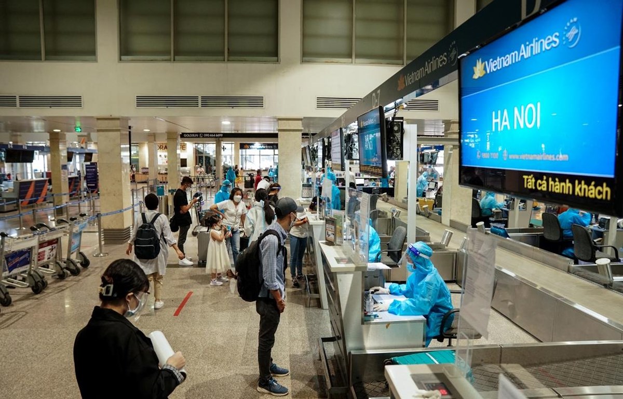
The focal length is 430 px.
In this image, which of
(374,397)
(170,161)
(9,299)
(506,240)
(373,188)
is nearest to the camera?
(374,397)

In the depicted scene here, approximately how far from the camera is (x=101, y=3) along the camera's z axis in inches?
388

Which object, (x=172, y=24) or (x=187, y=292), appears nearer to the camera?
(x=187, y=292)

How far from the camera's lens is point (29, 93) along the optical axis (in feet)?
32.2

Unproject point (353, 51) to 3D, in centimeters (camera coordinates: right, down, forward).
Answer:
(99, -351, 1012)

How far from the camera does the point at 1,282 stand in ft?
20.3

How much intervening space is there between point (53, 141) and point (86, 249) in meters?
8.28

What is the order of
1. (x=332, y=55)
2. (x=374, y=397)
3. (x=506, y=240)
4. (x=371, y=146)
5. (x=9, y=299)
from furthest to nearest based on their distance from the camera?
(x=332, y=55), (x=506, y=240), (x=9, y=299), (x=371, y=146), (x=374, y=397)

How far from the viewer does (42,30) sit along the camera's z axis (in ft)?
32.2

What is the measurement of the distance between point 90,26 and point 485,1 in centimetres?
928

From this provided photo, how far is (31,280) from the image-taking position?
21.8ft

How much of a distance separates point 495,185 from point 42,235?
708cm

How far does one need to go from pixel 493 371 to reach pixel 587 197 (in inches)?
47.4

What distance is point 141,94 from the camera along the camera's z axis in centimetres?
995

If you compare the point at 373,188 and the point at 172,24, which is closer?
the point at 172,24

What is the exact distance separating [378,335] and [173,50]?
8689 mm

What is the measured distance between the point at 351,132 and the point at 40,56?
783 centimetres

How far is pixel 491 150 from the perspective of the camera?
6.64 ft

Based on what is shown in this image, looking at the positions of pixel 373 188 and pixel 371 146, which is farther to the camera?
pixel 373 188

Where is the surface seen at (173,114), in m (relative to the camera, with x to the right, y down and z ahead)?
(-3.26, -2.00, 10.06)

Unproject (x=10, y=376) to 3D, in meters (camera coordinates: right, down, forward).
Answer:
(-2.95, 1.74, 4.18)

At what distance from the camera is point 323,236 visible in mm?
6848

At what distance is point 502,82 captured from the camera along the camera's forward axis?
1894 millimetres
